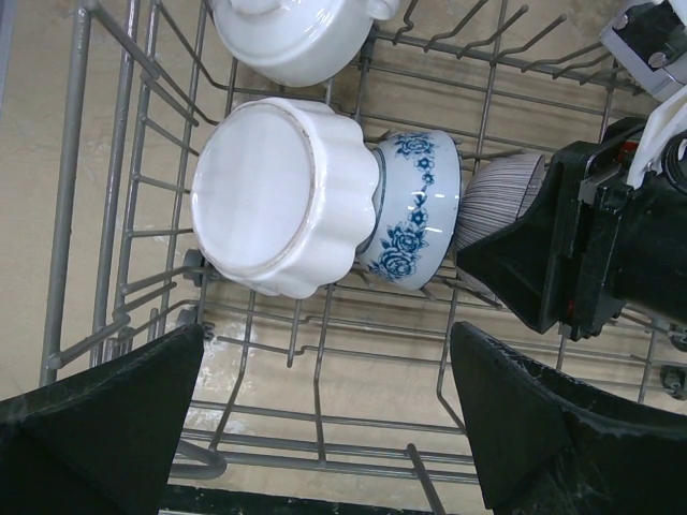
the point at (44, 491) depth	7.1 centimeters
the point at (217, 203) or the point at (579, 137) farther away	The point at (579, 137)
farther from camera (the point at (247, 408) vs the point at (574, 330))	The point at (247, 408)
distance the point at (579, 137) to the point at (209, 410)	43.2 centimeters
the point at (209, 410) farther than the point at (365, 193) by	12.3 centimeters
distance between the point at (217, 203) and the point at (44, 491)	22.3 centimeters
